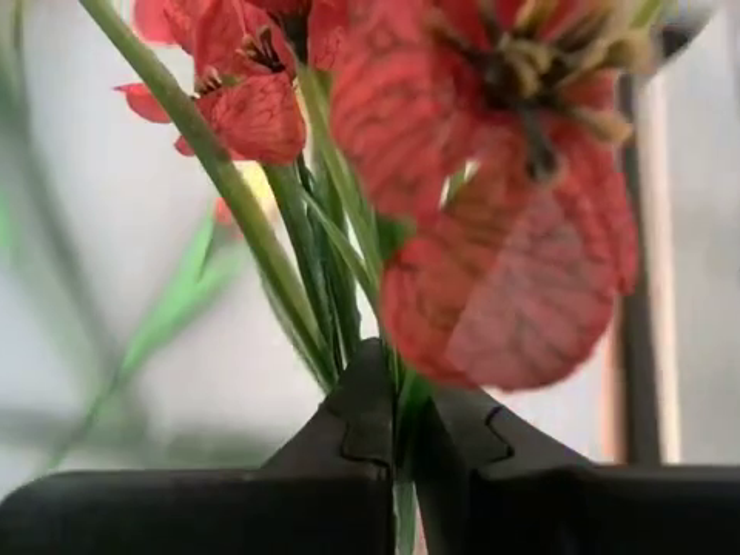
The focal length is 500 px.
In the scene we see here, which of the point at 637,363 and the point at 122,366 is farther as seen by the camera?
the point at 637,363

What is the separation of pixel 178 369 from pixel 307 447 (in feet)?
0.85

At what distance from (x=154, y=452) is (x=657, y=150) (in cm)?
45.0

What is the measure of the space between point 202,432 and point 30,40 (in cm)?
28.2

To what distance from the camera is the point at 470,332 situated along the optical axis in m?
0.06

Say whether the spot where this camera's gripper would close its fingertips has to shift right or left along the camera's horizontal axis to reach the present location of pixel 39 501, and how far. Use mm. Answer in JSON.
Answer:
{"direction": "left", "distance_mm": 29}

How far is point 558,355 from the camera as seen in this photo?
0.204 feet

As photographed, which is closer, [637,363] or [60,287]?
[60,287]

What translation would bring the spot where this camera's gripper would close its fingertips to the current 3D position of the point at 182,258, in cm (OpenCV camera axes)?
(-12.5, -3.1, 20.3)

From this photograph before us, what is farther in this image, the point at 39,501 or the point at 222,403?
the point at 222,403

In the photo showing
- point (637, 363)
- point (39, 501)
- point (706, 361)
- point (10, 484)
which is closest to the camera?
point (39, 501)

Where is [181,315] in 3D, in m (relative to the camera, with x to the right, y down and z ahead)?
(-0.117, 0.023, 0.303)

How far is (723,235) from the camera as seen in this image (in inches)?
67.86

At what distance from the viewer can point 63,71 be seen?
1.057ft

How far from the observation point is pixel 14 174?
0.975 feet

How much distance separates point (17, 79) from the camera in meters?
0.31

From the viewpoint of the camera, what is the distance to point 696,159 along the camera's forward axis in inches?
70.45

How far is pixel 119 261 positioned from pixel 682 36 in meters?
0.51

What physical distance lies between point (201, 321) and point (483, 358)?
271 millimetres

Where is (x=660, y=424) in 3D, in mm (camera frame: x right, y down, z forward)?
(205, 104, 360)

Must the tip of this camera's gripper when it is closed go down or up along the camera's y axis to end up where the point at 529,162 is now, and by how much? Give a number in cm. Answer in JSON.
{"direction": "up", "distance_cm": 3.2}

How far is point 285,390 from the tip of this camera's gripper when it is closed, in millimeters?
215

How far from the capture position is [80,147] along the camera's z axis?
0.31 metres

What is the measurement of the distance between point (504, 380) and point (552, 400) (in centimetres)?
32.3

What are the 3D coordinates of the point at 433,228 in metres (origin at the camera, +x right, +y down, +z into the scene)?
(0.008, -0.006, 0.063)

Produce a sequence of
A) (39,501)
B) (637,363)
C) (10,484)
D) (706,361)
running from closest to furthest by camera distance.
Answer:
(39,501) → (10,484) → (637,363) → (706,361)

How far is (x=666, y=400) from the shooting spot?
1.213 ft
